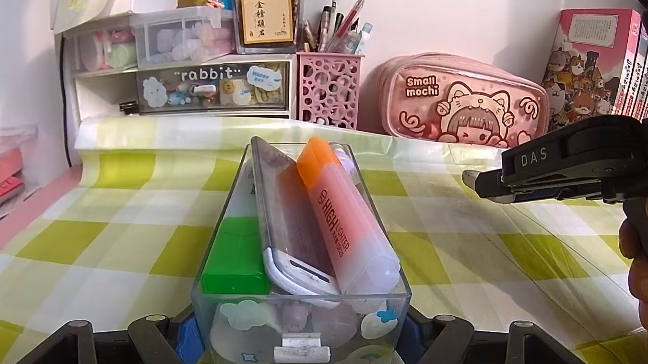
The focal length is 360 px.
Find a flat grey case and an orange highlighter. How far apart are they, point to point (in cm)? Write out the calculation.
Flat grey case: pixel (293, 225), depth ≈ 13.1 cm
Orange highlighter: pixel (343, 225), depth ≈ 12.8 cm
Offset in the image plane ≈ 1.8 cm
Depth offset = 13.1 - 12.8 = 0.3 cm
Distance = √(offset in the image plane² + depth offset²) = √(1.8² + 0.3²) = 1.8 cm
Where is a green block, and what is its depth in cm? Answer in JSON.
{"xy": [235, 261], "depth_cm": 11.2}
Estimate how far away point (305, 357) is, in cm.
11.8
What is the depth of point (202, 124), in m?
0.291
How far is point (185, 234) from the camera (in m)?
0.221
